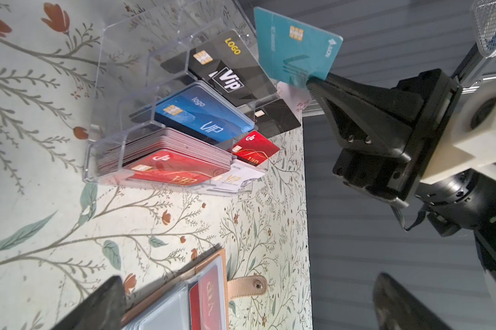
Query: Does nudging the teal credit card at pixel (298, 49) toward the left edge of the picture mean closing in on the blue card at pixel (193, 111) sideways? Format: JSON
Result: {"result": "yes"}
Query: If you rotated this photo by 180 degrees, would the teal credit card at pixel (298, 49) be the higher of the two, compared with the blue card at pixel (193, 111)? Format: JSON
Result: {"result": "no"}
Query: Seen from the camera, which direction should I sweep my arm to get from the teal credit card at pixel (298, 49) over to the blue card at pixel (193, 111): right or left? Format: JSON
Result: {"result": "left"}
